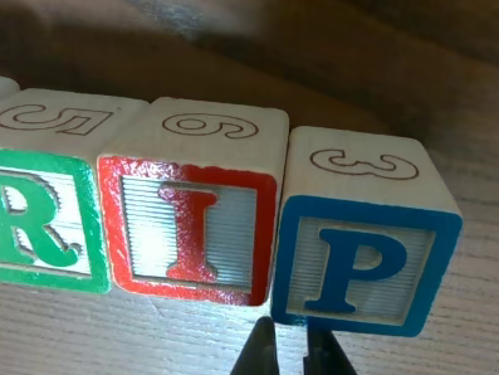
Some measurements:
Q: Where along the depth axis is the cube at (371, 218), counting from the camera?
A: 6.6 cm
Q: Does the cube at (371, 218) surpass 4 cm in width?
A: No
